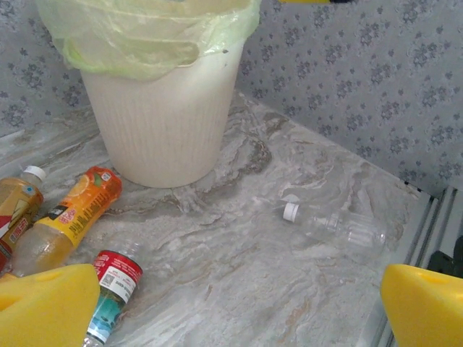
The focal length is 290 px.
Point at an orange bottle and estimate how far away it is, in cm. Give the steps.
Pixel: (56, 234)
Edge pixels: (47, 214), (78, 244)
Size in pixels = sqrt((78 - 47)^2 + (244 - 214)^2) = 43 px
Real size ≈ 5.8 cm
Distance = focal length * real size / size in pixels = 290 * 5.8 / 43 = 39.1 cm
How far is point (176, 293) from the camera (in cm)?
39.3
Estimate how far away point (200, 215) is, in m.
0.49
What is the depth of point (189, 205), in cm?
50.0
